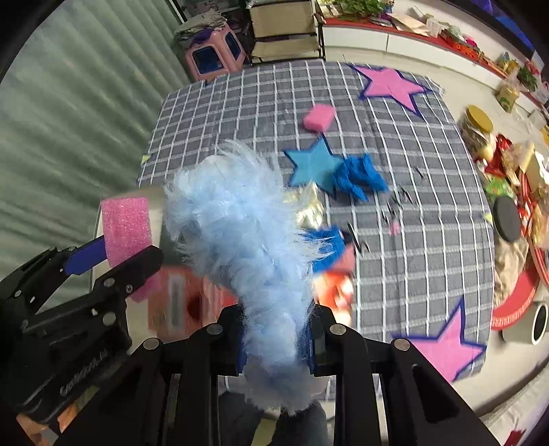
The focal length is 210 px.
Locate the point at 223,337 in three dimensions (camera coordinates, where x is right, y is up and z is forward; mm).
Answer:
(-21, -41, 75)

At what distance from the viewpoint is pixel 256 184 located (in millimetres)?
94

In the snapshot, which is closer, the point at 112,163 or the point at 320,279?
the point at 320,279

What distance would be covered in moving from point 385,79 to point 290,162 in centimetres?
34.3

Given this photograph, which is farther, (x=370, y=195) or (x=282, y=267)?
(x=370, y=195)

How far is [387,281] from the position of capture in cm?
29.5

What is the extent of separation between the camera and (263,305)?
8.6cm

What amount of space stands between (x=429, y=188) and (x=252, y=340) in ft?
1.26

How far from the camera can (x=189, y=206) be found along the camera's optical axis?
8.7 centimetres

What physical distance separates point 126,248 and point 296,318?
15.5 cm

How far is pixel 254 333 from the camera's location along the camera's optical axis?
0.08 meters

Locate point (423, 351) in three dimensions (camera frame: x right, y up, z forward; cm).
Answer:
(24.5, -19.5, 24.8)

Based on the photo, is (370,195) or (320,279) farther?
(370,195)

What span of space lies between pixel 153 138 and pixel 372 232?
59.3 centimetres

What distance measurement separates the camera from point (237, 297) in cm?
9.2

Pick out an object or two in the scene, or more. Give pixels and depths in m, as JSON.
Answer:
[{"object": "fluffy light-blue plush", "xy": [240, 233], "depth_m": 0.088}, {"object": "orange box", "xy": [185, 302], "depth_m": 0.202}]

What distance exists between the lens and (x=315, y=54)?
0.90 meters

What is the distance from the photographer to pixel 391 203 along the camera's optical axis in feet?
1.04
